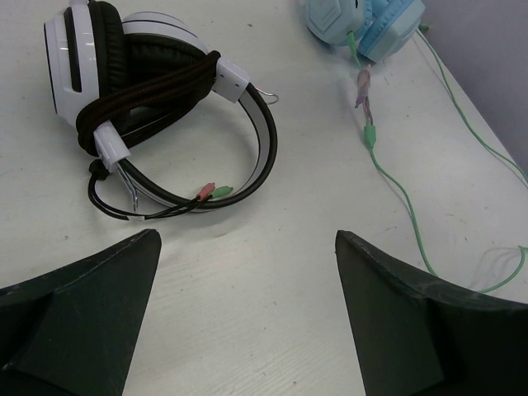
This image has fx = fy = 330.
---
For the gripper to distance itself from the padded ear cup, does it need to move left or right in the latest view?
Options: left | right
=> right
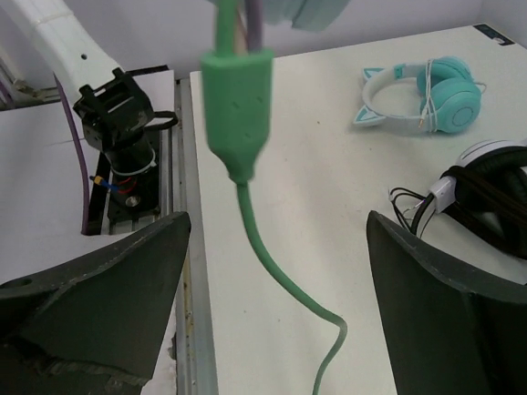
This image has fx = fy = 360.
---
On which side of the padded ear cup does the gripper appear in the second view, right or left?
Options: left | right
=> left
